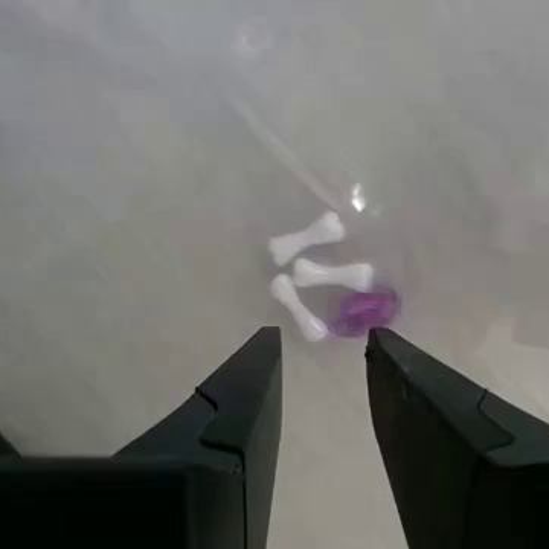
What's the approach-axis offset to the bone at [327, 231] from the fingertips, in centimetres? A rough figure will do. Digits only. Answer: 6
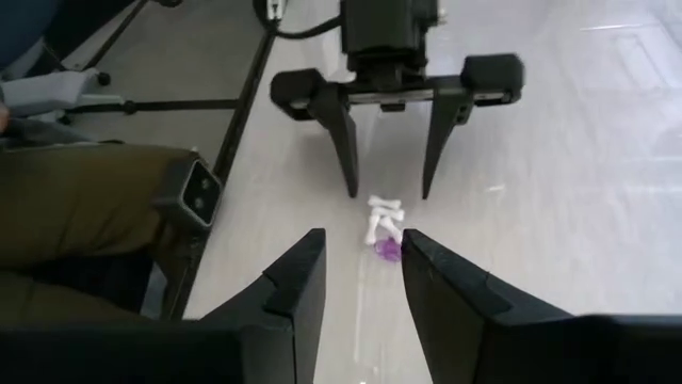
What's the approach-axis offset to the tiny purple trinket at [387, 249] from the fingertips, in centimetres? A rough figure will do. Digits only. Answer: 13
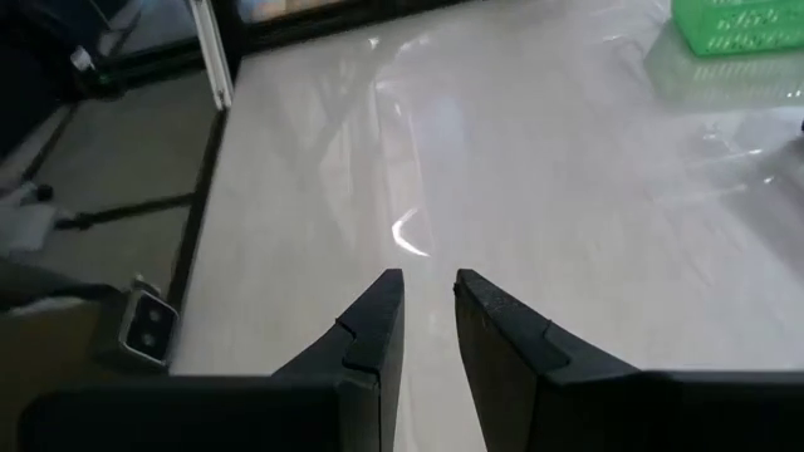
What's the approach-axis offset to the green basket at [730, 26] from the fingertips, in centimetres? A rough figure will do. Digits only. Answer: 31
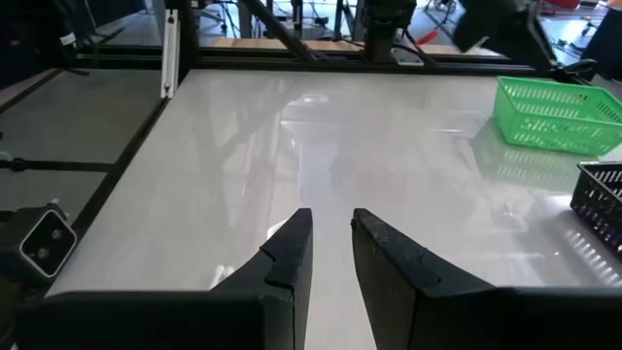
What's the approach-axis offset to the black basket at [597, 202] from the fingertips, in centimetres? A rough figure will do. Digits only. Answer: 18
